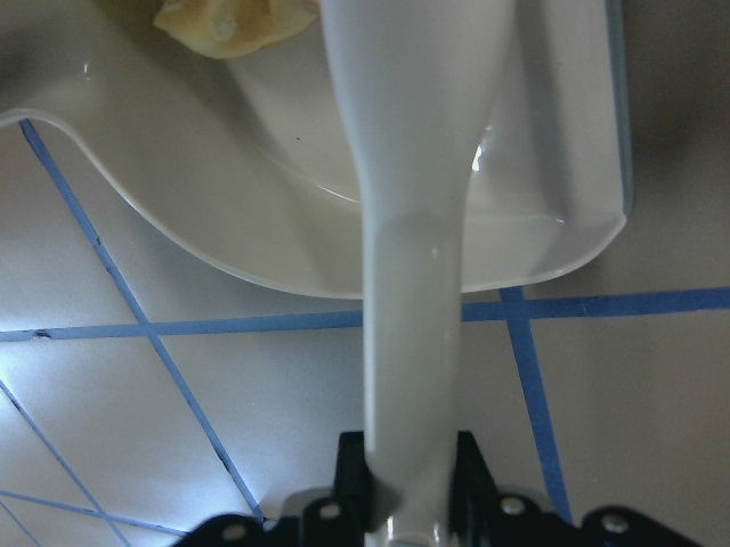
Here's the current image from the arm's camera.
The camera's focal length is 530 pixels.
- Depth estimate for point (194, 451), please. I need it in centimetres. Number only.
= 41.5
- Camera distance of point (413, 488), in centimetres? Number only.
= 13.1
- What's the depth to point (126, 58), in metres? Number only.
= 0.235
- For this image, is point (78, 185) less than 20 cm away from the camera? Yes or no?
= No
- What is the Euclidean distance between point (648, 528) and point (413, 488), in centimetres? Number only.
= 5.2
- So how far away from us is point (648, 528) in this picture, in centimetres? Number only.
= 10.3
